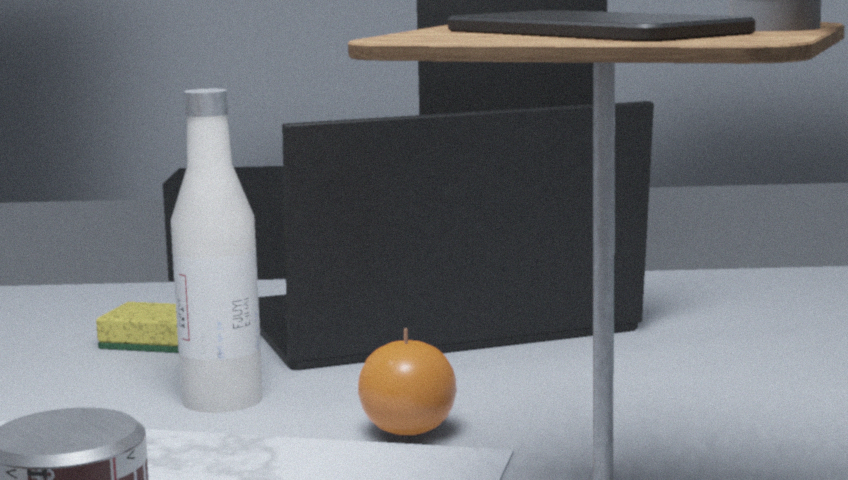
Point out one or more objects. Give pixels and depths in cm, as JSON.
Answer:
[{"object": "laptop", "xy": [452, 231], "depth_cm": 112.7}, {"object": "bottle", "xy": [215, 268], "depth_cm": 100.0}]

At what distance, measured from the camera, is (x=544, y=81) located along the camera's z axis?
248.8 centimetres

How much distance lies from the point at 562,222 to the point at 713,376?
17.9 centimetres

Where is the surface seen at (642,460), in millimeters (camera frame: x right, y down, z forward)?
(141, 142, 907)

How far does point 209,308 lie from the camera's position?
100.6 cm

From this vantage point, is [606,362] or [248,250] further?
[248,250]

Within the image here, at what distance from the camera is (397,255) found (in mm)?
1118

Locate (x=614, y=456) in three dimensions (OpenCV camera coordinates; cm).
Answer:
(12.4, 14.1, 91.6)

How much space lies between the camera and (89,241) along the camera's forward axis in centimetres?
468.0

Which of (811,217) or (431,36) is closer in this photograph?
(431,36)

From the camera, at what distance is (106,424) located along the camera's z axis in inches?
25.83

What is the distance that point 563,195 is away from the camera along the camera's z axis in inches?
45.29

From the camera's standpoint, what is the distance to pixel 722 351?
114.5 centimetres

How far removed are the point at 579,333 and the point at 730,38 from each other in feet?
1.89

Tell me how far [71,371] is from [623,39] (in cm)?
65.1

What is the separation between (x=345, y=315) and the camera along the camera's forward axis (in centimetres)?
111.8

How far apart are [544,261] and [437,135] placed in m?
0.15

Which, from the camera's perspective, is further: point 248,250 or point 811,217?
point 811,217
